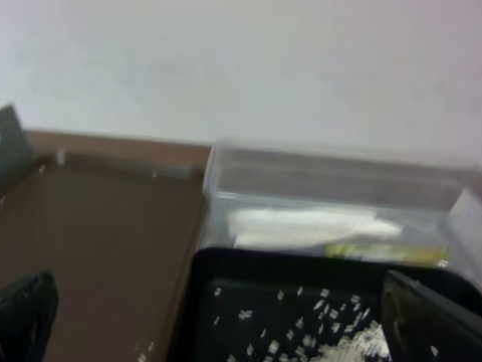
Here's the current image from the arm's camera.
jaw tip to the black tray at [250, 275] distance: 0.255 m
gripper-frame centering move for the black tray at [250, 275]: right: 0.038 m, then down: 0.160 m
